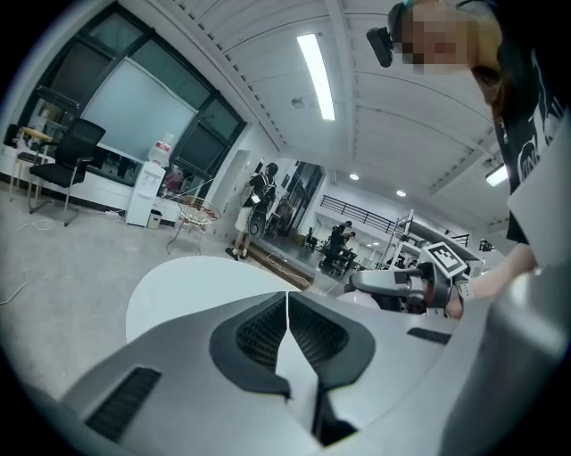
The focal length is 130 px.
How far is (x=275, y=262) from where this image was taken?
2.57 metres

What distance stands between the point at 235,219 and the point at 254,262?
3.059 ft

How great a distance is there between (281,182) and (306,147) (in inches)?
52.84

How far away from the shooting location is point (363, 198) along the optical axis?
4.99 m

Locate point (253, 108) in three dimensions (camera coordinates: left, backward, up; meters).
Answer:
(0.647, -2.129, 2.377)

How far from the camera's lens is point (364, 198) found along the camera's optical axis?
16.334ft

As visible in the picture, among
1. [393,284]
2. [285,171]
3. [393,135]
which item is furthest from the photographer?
[285,171]

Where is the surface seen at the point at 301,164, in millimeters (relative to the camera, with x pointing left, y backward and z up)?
(-522, -4526, 2249)

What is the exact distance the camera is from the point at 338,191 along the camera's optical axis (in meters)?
5.40

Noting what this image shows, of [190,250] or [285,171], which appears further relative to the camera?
[285,171]

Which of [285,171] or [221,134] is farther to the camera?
[285,171]

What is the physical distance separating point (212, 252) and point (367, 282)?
2.18 metres

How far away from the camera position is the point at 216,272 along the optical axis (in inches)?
14.37

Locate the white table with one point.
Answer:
(187, 286)

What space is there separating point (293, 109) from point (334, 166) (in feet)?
4.86

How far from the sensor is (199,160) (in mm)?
2160

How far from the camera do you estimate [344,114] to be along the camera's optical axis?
1.68 metres

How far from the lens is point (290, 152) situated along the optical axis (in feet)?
10.96
